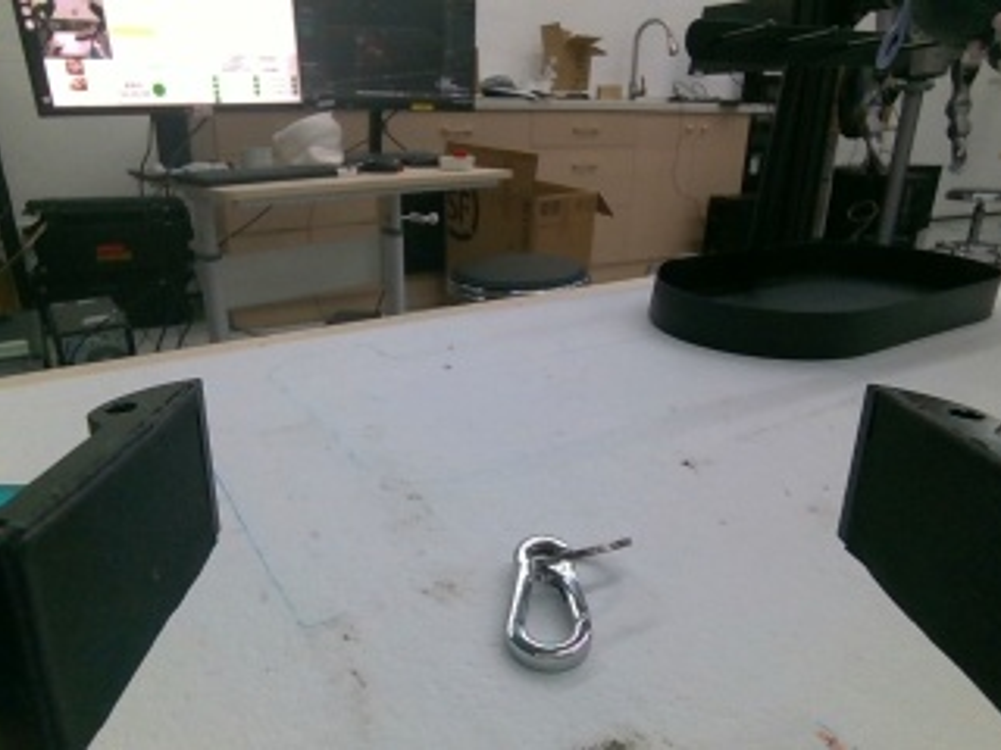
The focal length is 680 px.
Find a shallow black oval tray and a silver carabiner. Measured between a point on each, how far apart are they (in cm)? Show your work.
Shallow black oval tray: pixel (858, 320), depth ≈ 39.7 cm
Silver carabiner: pixel (545, 567), depth ≈ 21.2 cm
Offset in the image plane ≈ 22.7 cm
Depth offset = 39.7 − 21.2 = 18.5 cm
Straight-line distance = √(offset in the image plane² + depth offset²) = √(22.7² + 18.5²) = 29.3 cm
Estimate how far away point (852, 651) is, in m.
0.185
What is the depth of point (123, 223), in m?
2.430
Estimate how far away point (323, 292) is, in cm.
231.0
